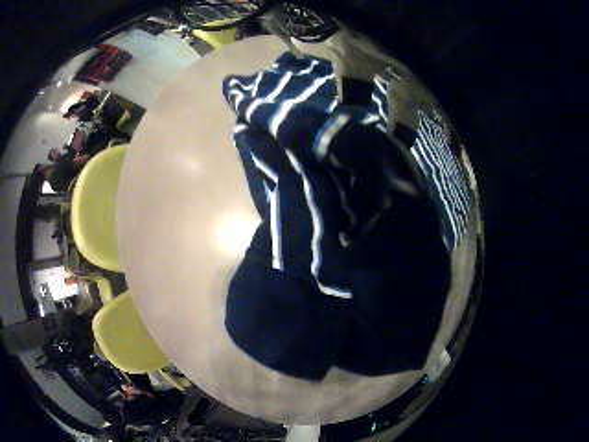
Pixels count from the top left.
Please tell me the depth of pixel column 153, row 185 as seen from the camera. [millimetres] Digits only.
167

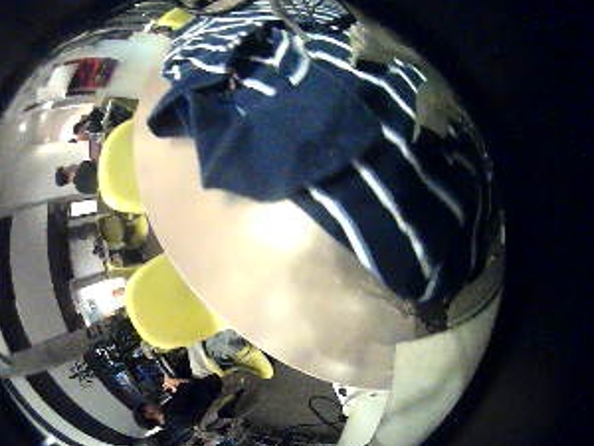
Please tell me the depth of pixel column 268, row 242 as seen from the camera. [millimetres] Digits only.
111

